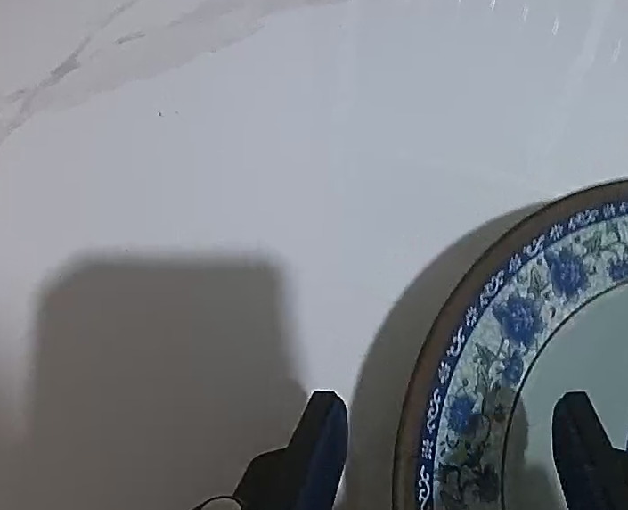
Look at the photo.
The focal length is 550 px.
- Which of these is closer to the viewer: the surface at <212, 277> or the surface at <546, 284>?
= surface at <546, 284>
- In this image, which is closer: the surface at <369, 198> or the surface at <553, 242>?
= surface at <553, 242>
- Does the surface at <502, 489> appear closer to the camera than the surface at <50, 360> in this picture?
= Yes
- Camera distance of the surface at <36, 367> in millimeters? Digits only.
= 176
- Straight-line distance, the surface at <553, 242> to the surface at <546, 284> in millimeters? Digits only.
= 13
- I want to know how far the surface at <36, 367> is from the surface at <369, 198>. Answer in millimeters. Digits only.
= 136
